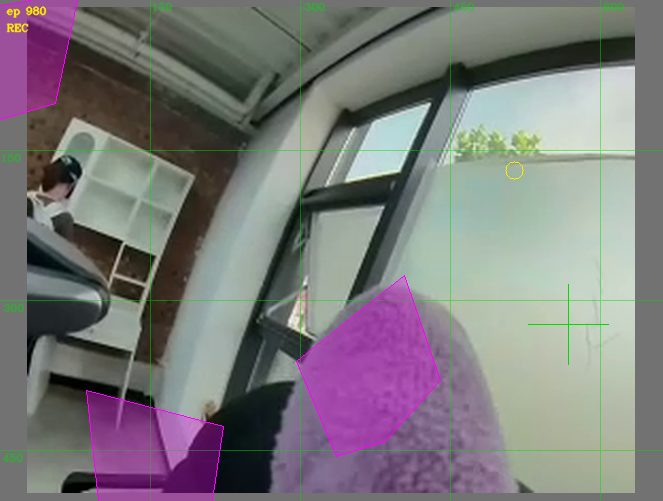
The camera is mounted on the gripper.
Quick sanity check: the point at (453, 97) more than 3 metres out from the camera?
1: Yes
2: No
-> 2
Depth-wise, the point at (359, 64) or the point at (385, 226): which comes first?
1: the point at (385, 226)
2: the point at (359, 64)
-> 1
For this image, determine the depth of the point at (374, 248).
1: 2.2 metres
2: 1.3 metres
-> 2
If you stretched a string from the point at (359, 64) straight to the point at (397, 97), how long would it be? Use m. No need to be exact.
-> 0.3 metres
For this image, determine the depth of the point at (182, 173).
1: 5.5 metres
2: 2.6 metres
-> 2
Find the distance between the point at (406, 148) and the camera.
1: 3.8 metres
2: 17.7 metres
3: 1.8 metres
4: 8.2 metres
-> 3
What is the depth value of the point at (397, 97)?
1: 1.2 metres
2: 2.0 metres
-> 2
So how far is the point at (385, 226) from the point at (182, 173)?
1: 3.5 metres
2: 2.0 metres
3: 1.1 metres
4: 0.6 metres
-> 2
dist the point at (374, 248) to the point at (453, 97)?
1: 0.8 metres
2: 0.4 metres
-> 1
